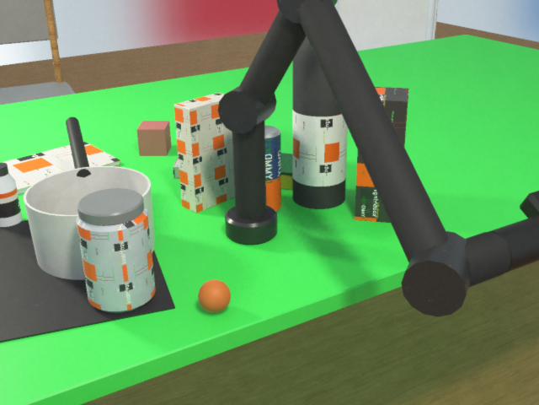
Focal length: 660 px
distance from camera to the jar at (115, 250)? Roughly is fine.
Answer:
Roughly 765 millimeters.
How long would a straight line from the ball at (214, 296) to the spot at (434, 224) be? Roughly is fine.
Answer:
Roughly 283 millimeters.
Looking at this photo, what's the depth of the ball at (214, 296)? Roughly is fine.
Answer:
Roughly 785 millimeters.
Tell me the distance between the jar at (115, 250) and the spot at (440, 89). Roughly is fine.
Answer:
Roughly 1176 millimeters.
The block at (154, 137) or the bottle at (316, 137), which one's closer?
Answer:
The bottle.
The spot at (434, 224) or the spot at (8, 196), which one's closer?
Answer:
The spot at (434, 224).
